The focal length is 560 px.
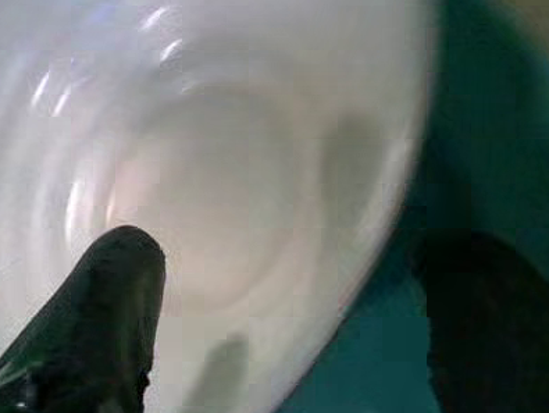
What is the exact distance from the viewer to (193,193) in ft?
0.523

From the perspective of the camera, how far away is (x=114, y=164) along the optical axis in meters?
0.176

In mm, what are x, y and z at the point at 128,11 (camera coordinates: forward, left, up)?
(162, 43, 57)

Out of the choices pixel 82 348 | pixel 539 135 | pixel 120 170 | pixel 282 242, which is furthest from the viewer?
pixel 120 170

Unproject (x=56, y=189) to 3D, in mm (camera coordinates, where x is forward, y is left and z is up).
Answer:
(177, 70, 5)

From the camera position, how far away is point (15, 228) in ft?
0.574

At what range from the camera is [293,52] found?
0.457 ft

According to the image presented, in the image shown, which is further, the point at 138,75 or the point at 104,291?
the point at 138,75

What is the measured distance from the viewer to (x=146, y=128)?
0.172m

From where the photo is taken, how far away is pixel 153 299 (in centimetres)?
9.1

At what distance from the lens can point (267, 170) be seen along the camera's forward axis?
0.146 meters

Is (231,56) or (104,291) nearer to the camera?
(104,291)

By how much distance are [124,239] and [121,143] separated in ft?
0.283

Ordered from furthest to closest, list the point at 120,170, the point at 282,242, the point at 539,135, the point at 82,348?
the point at 120,170 > the point at 282,242 > the point at 539,135 > the point at 82,348

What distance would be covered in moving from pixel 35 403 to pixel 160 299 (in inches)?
1.51

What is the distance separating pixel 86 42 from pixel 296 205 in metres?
0.085

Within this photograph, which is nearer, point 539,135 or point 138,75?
point 539,135

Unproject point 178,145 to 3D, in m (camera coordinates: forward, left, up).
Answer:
(0.165, 0.028, 0.018)

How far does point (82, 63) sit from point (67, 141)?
2.5cm

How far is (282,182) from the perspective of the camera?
0.466ft

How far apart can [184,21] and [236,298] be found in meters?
0.078

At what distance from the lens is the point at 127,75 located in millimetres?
170
